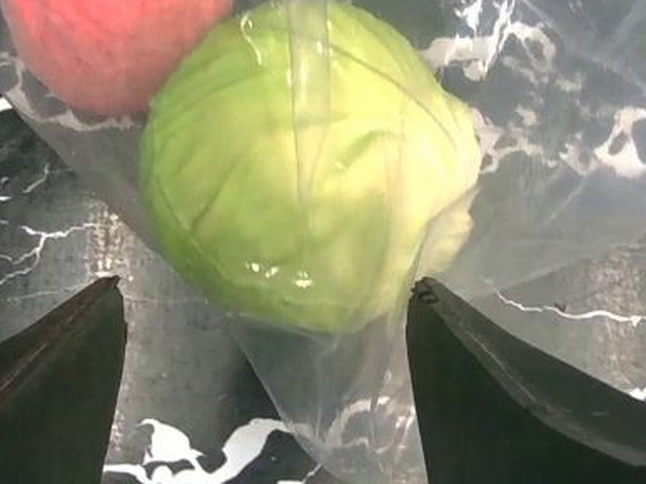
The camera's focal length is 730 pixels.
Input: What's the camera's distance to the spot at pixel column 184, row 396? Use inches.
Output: 10.2 in
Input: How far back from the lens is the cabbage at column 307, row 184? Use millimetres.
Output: 176 mm
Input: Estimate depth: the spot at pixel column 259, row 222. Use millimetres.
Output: 179 mm
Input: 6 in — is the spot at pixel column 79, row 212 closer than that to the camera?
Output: no
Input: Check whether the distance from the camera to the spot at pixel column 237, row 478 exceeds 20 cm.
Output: yes
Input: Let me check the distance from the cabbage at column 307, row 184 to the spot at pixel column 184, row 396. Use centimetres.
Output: 11.7 cm
